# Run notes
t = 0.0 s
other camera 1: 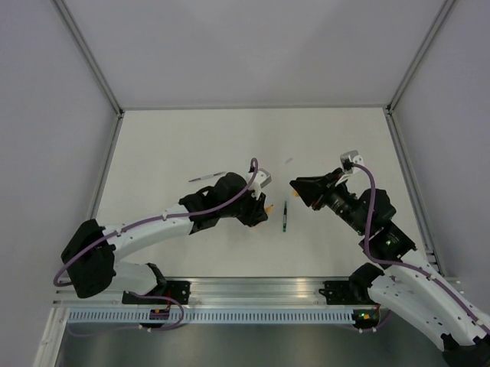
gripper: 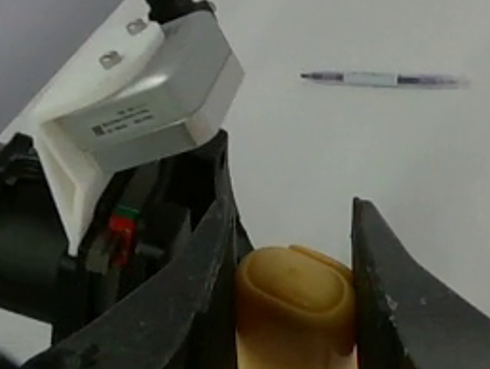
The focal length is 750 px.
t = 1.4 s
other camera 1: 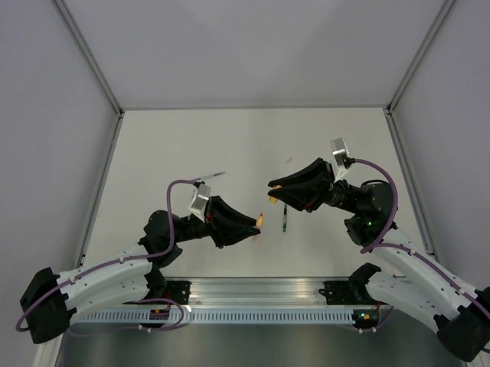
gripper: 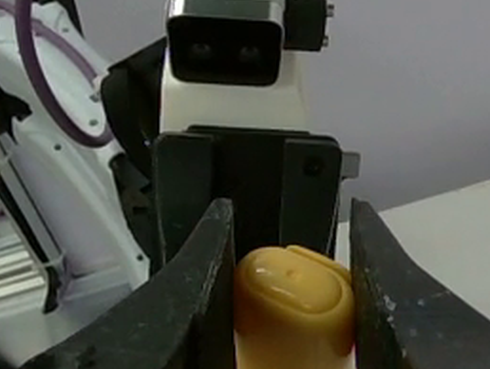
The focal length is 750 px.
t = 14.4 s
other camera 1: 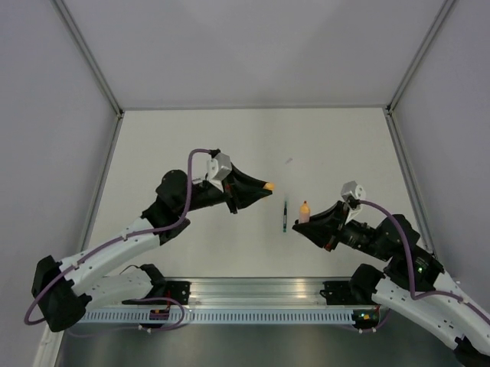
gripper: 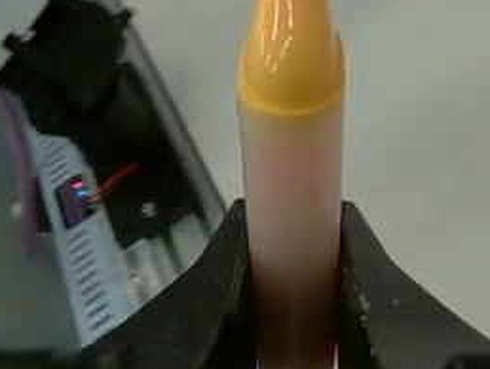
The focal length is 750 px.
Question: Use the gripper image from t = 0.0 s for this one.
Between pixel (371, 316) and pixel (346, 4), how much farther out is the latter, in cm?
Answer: From the camera, pixel (346, 4) is more distant than pixel (371, 316) by 53.3 centimetres.

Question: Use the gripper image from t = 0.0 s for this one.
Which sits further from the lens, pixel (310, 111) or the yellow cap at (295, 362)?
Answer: Depth comparison of the yellow cap at (295, 362) and pixel (310, 111): the farther is pixel (310, 111).

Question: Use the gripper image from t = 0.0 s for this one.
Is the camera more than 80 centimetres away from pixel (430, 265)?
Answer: No

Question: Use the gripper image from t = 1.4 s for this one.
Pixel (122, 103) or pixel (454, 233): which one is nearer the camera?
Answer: Of pixel (122, 103) and pixel (454, 233), the shallower in depth is pixel (122, 103).

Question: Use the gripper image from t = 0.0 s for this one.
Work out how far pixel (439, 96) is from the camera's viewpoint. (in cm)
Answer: The depth of pixel (439, 96) is 52.6 centimetres.

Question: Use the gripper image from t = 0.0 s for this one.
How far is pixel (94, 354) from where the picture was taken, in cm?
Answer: The z-distance from the camera to pixel (94, 354) is 8.2 centimetres.

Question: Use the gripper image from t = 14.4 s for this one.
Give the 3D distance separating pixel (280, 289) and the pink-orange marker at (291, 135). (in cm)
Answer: The distance of pixel (280, 289) from the pink-orange marker at (291, 135) is about 2.9 centimetres.

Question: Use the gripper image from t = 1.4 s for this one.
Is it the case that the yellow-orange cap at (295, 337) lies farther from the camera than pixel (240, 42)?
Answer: No

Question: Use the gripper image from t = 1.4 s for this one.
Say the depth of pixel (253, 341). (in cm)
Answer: Pixel (253, 341) lies at roughly 13.1 centimetres from the camera.

